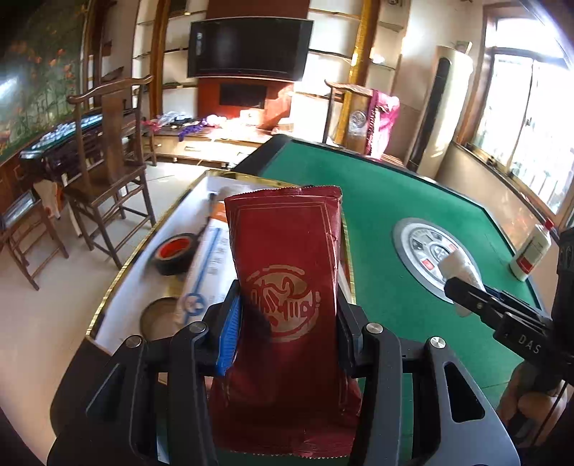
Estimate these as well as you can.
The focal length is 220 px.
90 in: is point (448, 117) farther than that from the camera? Reply YES or NO.

NO.

depth from camera for point (395, 290)
[inches] Just the number.

10.5

How far does point (396, 261) sit from point (278, 262), in inches? Just the number.

11.1

